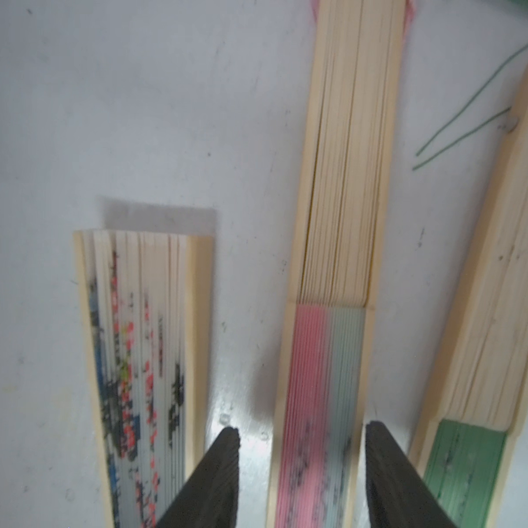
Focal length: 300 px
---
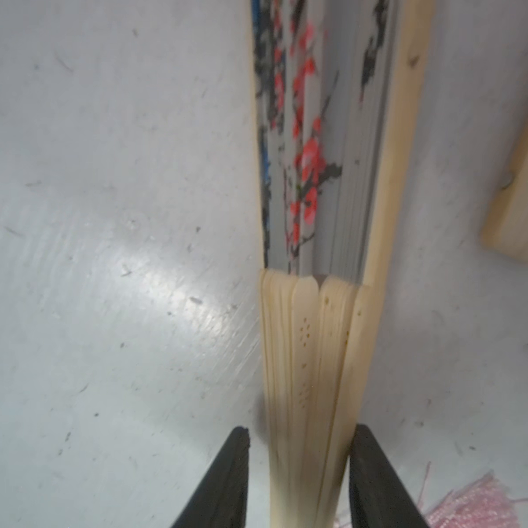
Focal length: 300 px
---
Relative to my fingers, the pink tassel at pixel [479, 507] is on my right.
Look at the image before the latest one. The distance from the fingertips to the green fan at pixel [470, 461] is 7 centimetres.
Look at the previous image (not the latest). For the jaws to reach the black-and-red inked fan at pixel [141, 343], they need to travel 4 centimetres left, 3 centimetres up and 1 centimetre forward.
